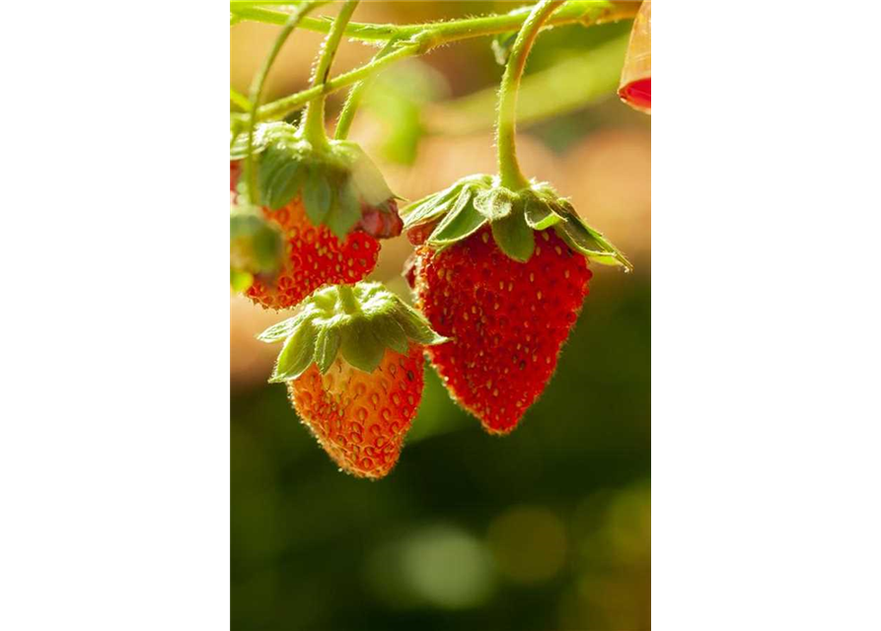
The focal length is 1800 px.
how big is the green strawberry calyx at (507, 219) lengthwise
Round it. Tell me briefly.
The length of the green strawberry calyx at (507, 219) is about 0.04 m.

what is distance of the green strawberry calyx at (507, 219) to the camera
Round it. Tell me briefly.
The range from the camera to the green strawberry calyx at (507, 219) is 0.28 m.

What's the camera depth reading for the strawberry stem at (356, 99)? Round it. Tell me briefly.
The range from the camera to the strawberry stem at (356, 99) is 0.26 m.

